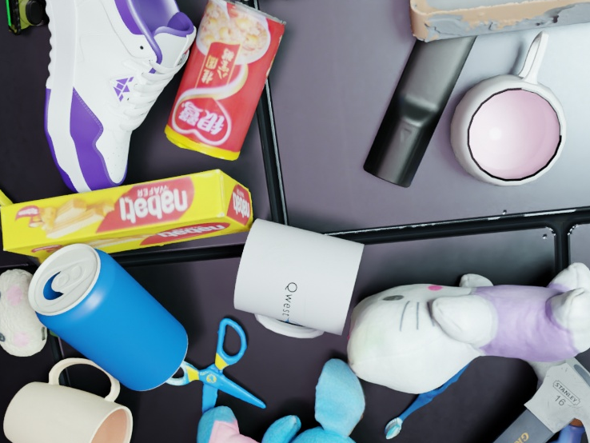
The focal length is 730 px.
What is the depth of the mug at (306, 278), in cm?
66.2
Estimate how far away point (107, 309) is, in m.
0.62
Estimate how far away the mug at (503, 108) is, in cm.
58.6
